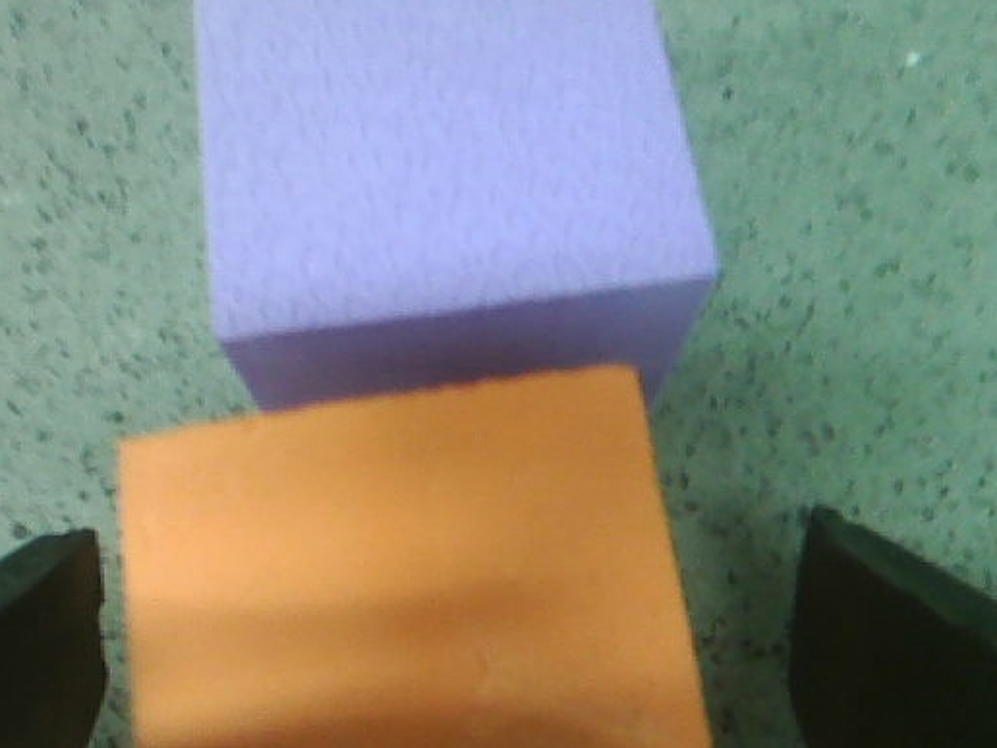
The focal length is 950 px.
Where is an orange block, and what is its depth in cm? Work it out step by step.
Position in the image: (412, 650)
Endpoints: (132, 655), (687, 620)
Apparent size = √((687 − 132)² + (655 − 620)²) = 556 px
Actual size ≈ 5.8 cm
Depth = focal length × actual size ÷ apparent size = 950 × 5.8 ÷ 556 = 9.9 cm
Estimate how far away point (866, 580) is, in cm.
8.5
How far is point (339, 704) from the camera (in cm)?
9.7
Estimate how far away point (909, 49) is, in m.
0.194
